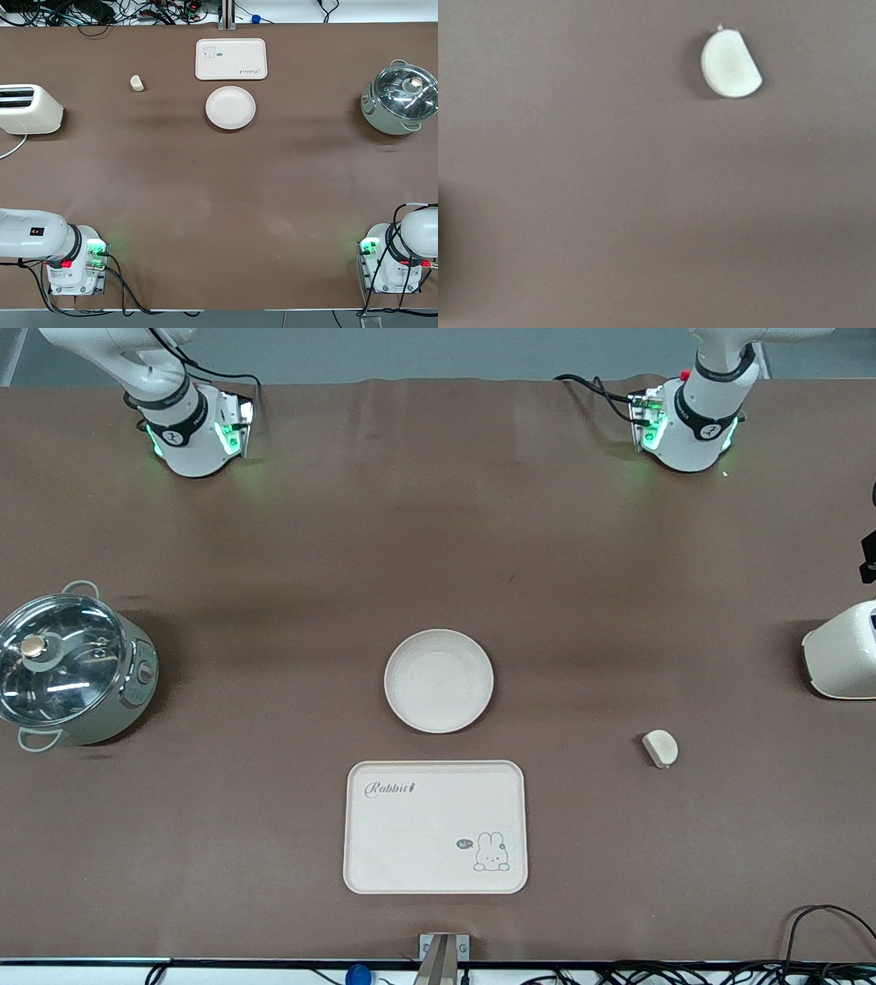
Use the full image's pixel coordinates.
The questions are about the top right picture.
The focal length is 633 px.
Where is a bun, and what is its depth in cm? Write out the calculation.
Position in the image: (730, 65)
Edge pixels: (712, 35), (743, 97)
Size in the image = sqrt((743 - 712)**2 + (97 - 35)**2) = 69 px
True size ~ 6.4 cm
Distance from the camera = focal length * true size / size in the image = 633 * 6.4 / 69 = 58.7 cm
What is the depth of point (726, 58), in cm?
57.1
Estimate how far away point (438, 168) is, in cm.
62.1
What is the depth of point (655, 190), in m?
0.62
